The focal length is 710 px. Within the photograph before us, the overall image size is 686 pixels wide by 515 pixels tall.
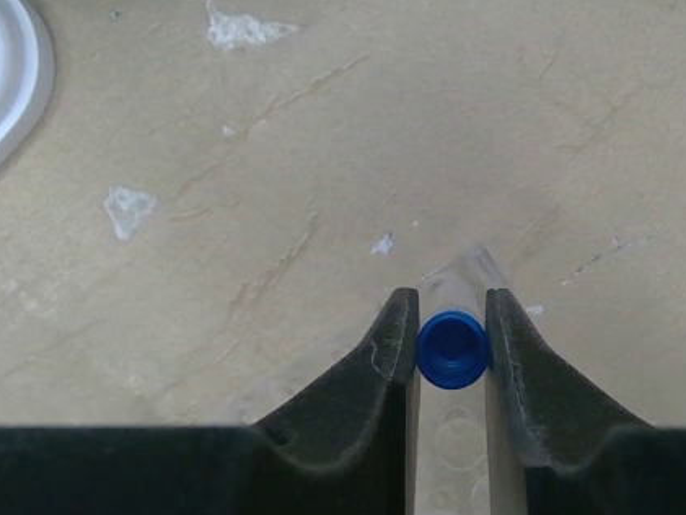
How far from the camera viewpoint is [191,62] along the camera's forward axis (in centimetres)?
24.6

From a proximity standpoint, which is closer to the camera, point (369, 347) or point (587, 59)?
point (369, 347)

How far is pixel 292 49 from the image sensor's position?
0.242 metres

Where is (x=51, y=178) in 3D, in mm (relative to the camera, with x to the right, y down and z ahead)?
(-95, -26, 251)

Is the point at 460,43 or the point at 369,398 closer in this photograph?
the point at 369,398

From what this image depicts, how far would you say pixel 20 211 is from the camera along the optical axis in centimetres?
25.2

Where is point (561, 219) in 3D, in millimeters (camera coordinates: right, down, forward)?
(74, -13, 232)

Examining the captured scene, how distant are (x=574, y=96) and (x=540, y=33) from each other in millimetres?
25

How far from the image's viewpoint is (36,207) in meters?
0.251

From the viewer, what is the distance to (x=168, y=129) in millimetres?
247

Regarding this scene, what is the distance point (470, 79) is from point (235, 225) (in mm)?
93

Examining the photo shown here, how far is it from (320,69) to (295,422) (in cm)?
17.9

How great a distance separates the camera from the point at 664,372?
0.228m

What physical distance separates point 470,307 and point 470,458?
0.050 m

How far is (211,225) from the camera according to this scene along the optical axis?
24.5 centimetres

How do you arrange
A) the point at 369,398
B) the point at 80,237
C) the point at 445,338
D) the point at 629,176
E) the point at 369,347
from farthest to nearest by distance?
the point at 80,237, the point at 629,176, the point at 445,338, the point at 369,347, the point at 369,398

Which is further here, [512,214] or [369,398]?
[512,214]

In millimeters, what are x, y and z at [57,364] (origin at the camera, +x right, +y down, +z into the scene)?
(-92, 35, 250)

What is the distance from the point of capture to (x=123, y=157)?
0.248 meters

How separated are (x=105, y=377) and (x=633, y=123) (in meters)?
0.196

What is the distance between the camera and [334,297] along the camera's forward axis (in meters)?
0.240

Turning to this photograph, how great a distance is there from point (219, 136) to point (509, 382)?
0.572ft

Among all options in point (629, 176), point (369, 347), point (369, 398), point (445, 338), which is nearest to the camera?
point (369, 398)
